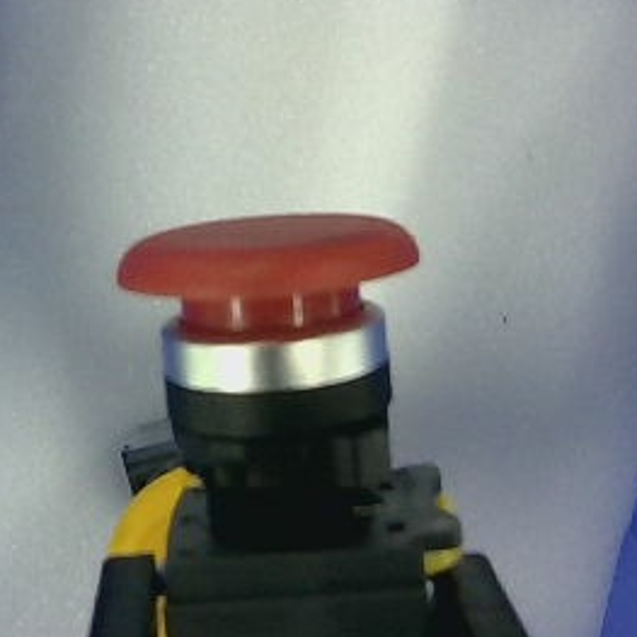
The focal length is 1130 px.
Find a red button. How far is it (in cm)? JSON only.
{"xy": [267, 260], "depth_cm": 14.5}
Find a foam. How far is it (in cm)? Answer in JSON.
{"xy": [570, 192], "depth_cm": 24.4}
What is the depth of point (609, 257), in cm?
24.3
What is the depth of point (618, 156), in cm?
24.3
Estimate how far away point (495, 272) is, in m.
0.246
